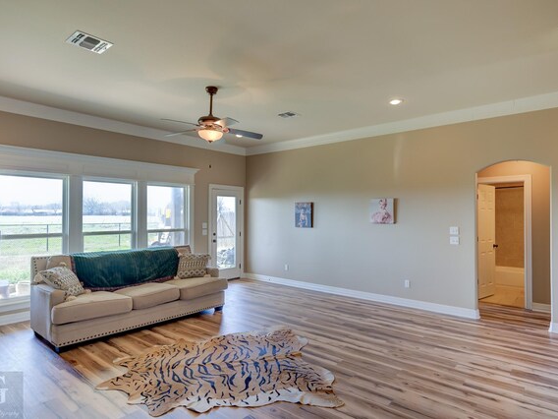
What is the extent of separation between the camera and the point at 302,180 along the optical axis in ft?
23.4

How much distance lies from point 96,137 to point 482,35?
550 cm

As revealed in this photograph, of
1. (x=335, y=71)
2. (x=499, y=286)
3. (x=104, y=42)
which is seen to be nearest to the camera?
(x=104, y=42)

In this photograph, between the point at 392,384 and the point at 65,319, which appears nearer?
the point at 392,384

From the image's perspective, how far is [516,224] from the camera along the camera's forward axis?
24.4ft

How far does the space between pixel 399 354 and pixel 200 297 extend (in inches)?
114

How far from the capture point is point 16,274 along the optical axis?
15.9ft

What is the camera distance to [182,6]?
259cm

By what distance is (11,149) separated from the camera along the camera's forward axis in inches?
186

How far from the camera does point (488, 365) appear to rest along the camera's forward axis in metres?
3.39

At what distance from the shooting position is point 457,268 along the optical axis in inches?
203

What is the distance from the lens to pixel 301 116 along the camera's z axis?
5.49 metres

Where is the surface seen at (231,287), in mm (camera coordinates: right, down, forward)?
(-979, 1608, 7005)

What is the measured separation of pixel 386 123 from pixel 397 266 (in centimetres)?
244

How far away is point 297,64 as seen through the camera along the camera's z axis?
3567mm

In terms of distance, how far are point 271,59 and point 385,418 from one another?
10.9 ft

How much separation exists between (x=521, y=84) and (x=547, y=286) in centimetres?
324

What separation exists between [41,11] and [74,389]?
10.2ft

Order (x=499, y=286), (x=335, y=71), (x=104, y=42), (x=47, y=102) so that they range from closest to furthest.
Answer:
(x=104, y=42) → (x=335, y=71) → (x=47, y=102) → (x=499, y=286)

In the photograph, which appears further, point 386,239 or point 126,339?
point 386,239

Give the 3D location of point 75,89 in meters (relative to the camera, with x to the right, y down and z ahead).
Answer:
(-2.60, -1.52, 4.37)

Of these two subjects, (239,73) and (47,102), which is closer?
(239,73)

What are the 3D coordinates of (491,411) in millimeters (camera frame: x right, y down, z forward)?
(1630, 1547, 2591)
